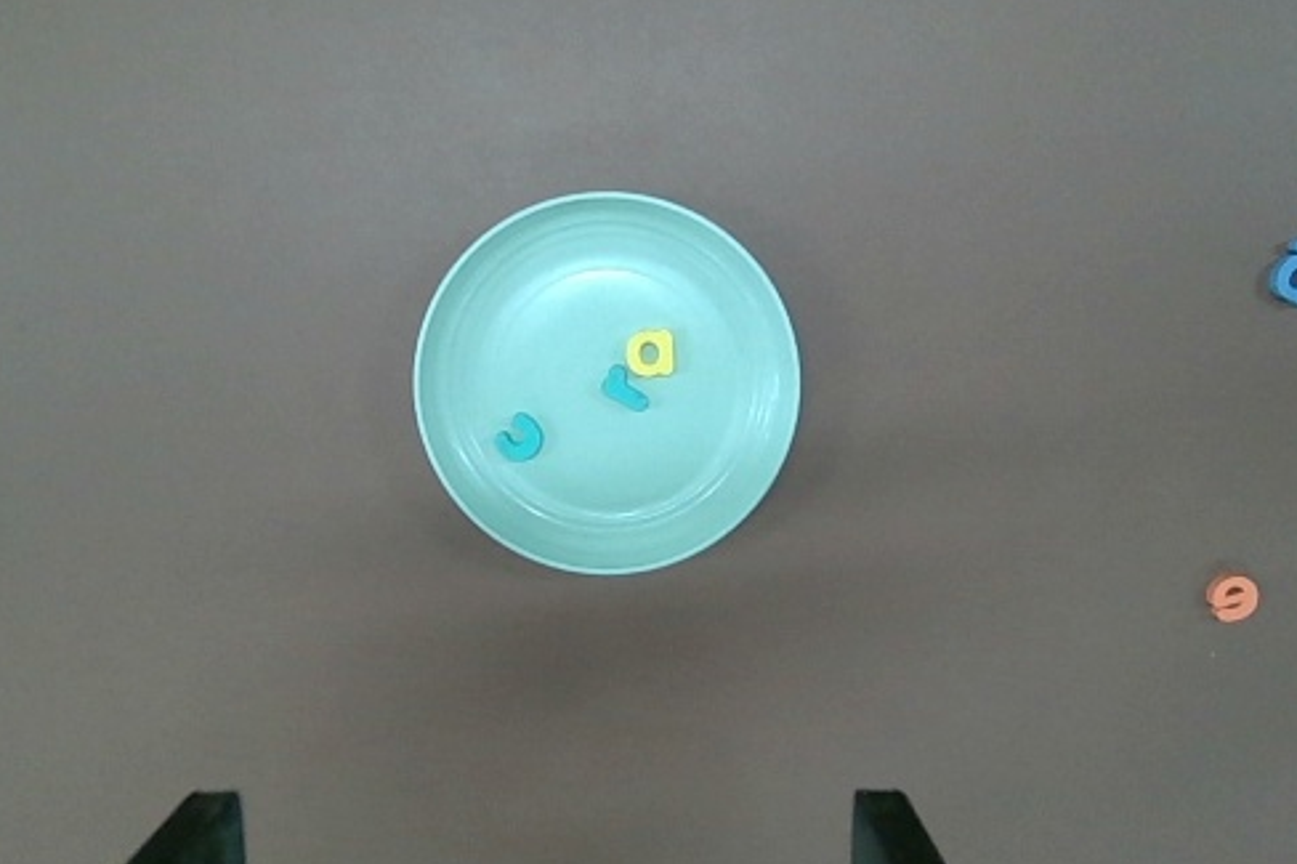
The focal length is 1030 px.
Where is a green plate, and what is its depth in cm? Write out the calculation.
Location: (535, 317)
Edge pixels: (415, 382), (798, 382)
Span in the image = 798 - 415 = 383 px
Actual span: about 19.6 cm
Depth = focal length * actual span / span in the image = 1030 * 19.6 / 383 = 52.7 cm
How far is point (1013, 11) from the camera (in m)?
0.52
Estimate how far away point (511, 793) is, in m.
0.59
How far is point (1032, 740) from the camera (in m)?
0.58
